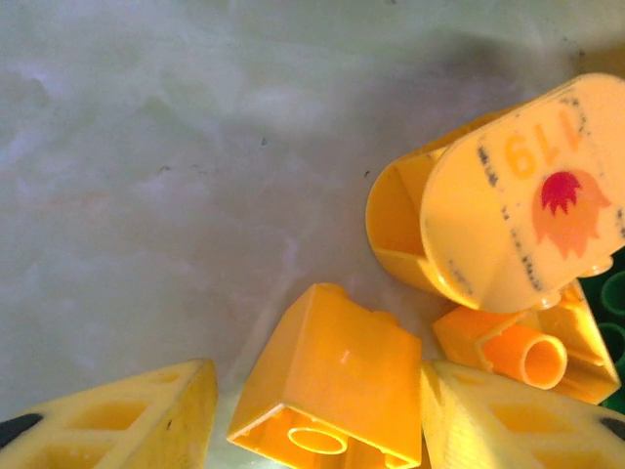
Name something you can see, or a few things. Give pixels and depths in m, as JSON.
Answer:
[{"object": "orange-yellow brick", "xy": [332, 386], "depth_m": 0.079}]

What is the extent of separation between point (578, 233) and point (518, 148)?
0.02 metres

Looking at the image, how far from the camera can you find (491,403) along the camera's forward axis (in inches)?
2.69

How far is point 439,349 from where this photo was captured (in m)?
0.11

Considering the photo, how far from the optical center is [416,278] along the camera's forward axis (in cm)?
9.4

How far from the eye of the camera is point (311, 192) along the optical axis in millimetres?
100

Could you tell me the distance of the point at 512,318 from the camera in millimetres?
87

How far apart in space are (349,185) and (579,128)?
0.05 metres

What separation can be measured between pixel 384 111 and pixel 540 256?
0.174ft

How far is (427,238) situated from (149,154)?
2.62 inches

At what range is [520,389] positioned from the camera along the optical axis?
7.4 centimetres

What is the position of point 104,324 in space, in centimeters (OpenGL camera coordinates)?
(-4.9, -2.2, -9.0)

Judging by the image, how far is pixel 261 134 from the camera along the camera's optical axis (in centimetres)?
9.7

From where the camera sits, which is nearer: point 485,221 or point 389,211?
point 485,221

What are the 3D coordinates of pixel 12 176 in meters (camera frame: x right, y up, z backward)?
(-0.067, 0.013, -0.085)

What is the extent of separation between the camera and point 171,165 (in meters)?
0.09

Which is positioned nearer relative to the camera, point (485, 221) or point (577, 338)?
point (485, 221)

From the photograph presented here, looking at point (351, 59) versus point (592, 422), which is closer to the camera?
point (592, 422)
